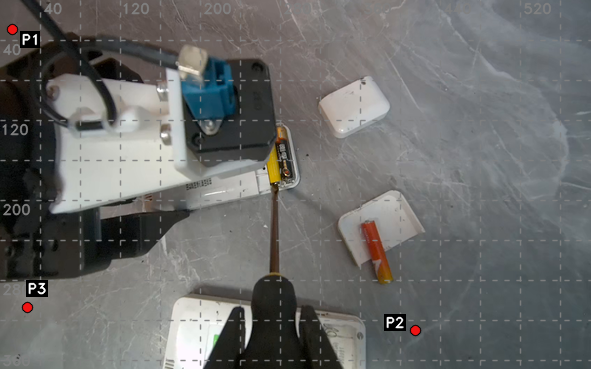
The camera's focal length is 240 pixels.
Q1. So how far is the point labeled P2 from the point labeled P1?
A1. 0.523 m.

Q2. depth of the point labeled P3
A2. 0.178 m.

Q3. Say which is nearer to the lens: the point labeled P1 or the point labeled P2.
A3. The point labeled P2.

